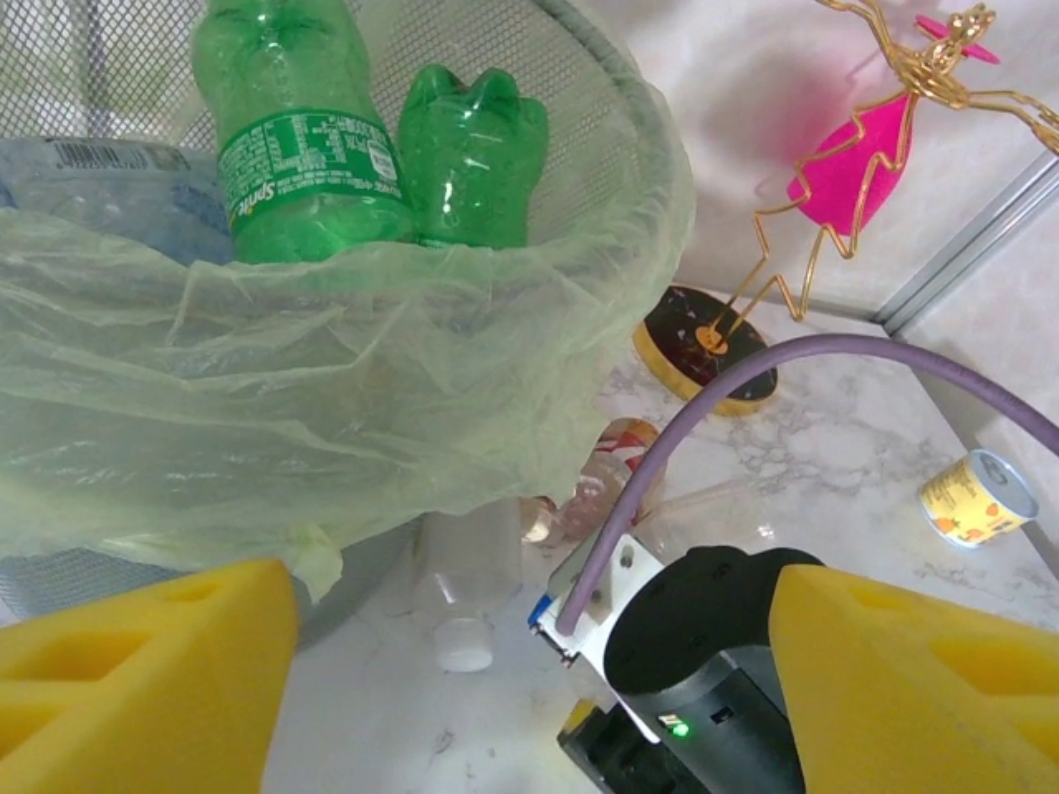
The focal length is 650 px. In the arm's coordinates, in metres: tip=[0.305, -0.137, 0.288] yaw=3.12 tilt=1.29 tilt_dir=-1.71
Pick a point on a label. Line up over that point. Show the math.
Label: pixel (292, 156)
Where the gripper would land: below the image
Error right in the image ~ -0.068 m
Error up in the image ~ 0.143 m
Image right, in the arm's axes = (cos(yaw), sin(yaw)) = (cos(3.12), sin(3.12)) = (-1.000, 0.022)
Image up, in the arm's axes = (-sin(yaw), cos(yaw)) = (-0.022, -1.000)
Move = error right * image right + error up * image up = -0.068 * (-1.000, 0.022) + 0.143 * (-0.022, -1.000) = (0.065, -0.144) m
New position = tip + move = (0.305, -0.137) + (0.065, -0.144) = (0.370, -0.281) m
Length of the move = sqrt(0.065**2 + (-0.144)**2) = 0.158 m
Already lined up (within 0.02 m)? 0.158 >= 0.02, so no
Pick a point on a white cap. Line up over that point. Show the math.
White cap: pixel (460, 640)
Where the gripper would land: below the image
Error right in the image ~ 0.057 m
Error up in the image ~ 0.091 m
Image right, in the arm's axes = (cos(yaw), sin(yaw)) = (cos(3.12), sin(3.12)) = (-1.000, 0.022)
Image up, in the arm's axes = (-sin(yaw), cos(yaw)) = (-0.022, -1.000)
Move = error right * image right + error up * image up = 0.057 * (-1.000, 0.022) + 0.091 * (-0.022, -1.000) = (-0.059, -0.090) m
New position = tip + move = (0.305, -0.137) + (-0.059, -0.090) = (0.246, -0.227) m
Length of the move = sqrt((-0.059)**2 + (-0.090)**2) = 0.108 m
Already lined up (within 0.02 m)? 0.108 >= 0.02, so no
